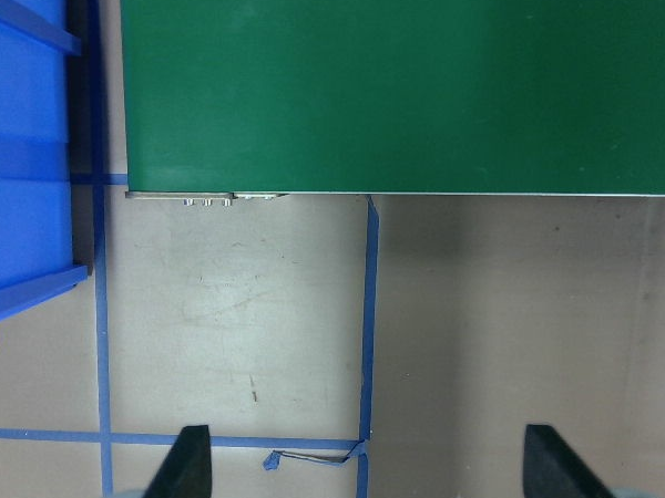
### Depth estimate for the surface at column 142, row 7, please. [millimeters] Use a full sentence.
The camera sees the surface at column 142, row 7 at a depth of 360 millimeters.

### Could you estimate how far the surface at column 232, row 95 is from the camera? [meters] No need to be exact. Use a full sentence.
Along the camera's viewing axis, the surface at column 232, row 95 is 0.37 meters out.

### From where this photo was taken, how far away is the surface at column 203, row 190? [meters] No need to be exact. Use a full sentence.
The camera is separated from the surface at column 203, row 190 by 0.38 meters.

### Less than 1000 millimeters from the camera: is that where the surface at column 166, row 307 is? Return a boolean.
true

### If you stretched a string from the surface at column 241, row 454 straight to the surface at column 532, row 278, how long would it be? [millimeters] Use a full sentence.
The estimated distance from the surface at column 532, row 278 to the surface at column 241, row 454 is 310 millimeters.

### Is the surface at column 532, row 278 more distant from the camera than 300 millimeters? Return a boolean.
true

